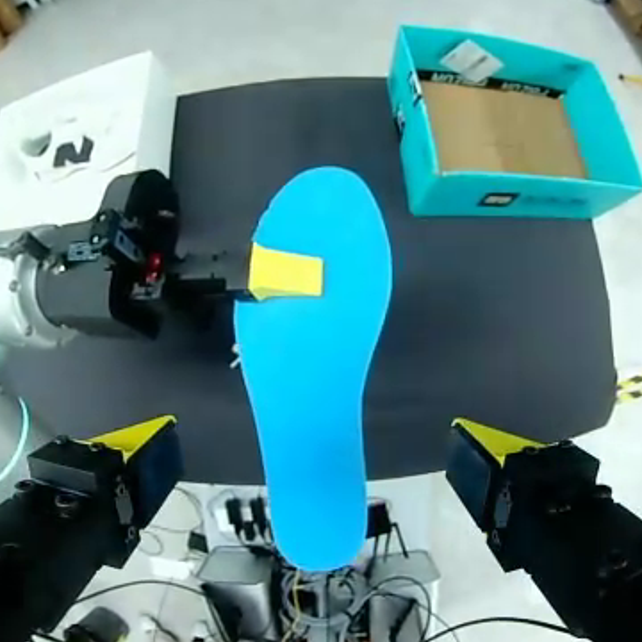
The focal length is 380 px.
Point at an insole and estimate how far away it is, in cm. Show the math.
Pixel: (307, 348)
Opposite edges: (241, 360), (366, 373)
Span in the image = sqrt((366 - 241)^2 + (373 - 360)^2) = 126 px
Actual span ≈ 7.1 cm
Depth = focal length * actual span / span in the image = 380 * 7.1 / 126 = 21.4 cm
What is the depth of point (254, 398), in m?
0.206
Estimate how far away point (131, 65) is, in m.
0.507
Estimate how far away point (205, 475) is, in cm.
53.6
